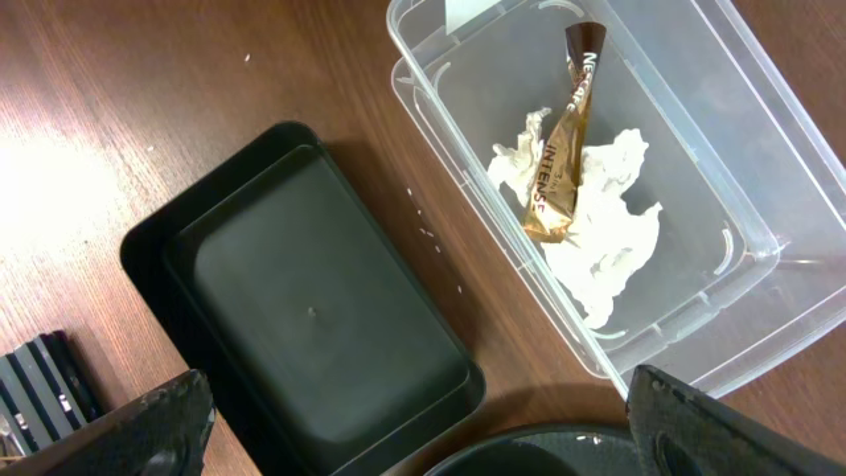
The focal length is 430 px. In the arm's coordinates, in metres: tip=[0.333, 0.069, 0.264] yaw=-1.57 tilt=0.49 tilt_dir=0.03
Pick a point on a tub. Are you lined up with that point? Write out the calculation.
Tub: at (740, 238)
Where the gripper would land: (428, 290)
Gap right in the picture ≈ 0.262 m
Gap up in the picture ≈ 0.045 m
Picture right, in the arm's axes = (cos(yaw), sin(yaw)) = (cos(-1.57), sin(-1.57)) = (0.001, -1.000)
Picture up, in the arm's axes = (-sin(yaw), cos(yaw)) = (1.000, 0.001)
Move = gap right × picture right + gap up × picture up = 0.262 × (0.001, -1.000) + 0.045 × (1.000, 0.001) = (0.045, -0.262) m
New position = tip + move = (0.333, 0.069) + (0.045, -0.262) = (0.378, -0.193) m
Length of the move = √(0.045² + (-0.262)²) = 0.266 m
Lined up (within 0.02 m)? 0.266 ≥ 0.02, so no
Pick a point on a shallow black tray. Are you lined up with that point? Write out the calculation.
Shallow black tray: at (317, 317)
Where the gripper would land: (428, 290)
Gap right in the picture ≈ -0.095 m
Gap up in the picture ≈ -0.025 m
Picture right, in the arm's axes = (cos(yaw), sin(yaw)) = (cos(-1.57), sin(-1.57)) = (0.001, -1.000)
Picture up, in the arm's axes = (-sin(yaw), cos(yaw)) = (1.000, 0.001)
Move = gap right × picture right + gap up × picture up = -0.095 × (0.001, -1.000) + (-0.025) × (1.000, 0.001) = (-0.025, 0.095) m
New position = tip + move = (0.333, 0.069) + (-0.025, 0.095) = (0.308, 0.164) m
Length of the move = √((-0.025)² + 0.095²) = 0.098 m
Lined up (within 0.02 m)? 0.098 ≥ 0.02, so no
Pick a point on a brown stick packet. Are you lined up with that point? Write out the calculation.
Brown stick packet: at (562, 146)
Where the gripper would land: (428, 290)
Gap right in the picture ≈ 0.103 m
Gap up in the picture ≈ 0.115 m
Picture right, in the arm's axes = (cos(yaw), sin(yaw)) = (cos(-1.57), sin(-1.57)) = (0.001, -1.000)
Picture up, in the arm's axes = (-sin(yaw), cos(yaw)) = (1.000, 0.001)
Move = gap right × picture right + gap up × picture up = 0.103 × (0.001, -1.000) + 0.115 × (1.000, 0.001) = (0.115, -0.103) m
New position = tip + move = (0.333, 0.069) + (0.115, -0.103) = (0.448, -0.034) m
Length of the move = √(0.115² + (-0.103)²) = 0.154 m
Lined up (within 0.02 m)? 0.154 ≥ 0.02, so no
